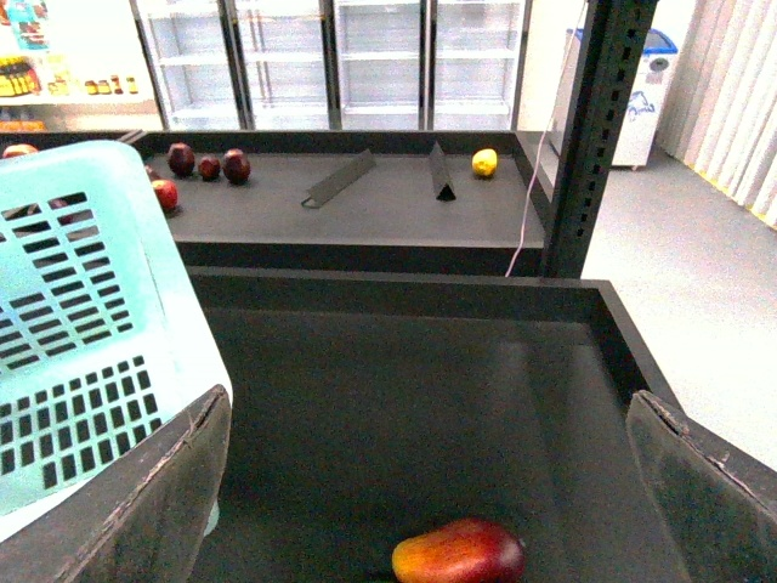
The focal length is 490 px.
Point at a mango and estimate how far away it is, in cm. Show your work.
Pixel: (459, 553)
Endpoints: (393, 550), (523, 550)
Span in the image = 523 - 393 = 130 px
True span: about 12.2 cm
Distance = focal length * true span / span in the image = 490 * 12.2 / 130 = 46.0 cm
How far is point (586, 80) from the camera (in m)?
0.645
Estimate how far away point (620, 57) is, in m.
0.597
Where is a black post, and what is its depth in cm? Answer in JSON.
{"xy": [595, 134], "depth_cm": 65.1}
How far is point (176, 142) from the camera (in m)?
1.509
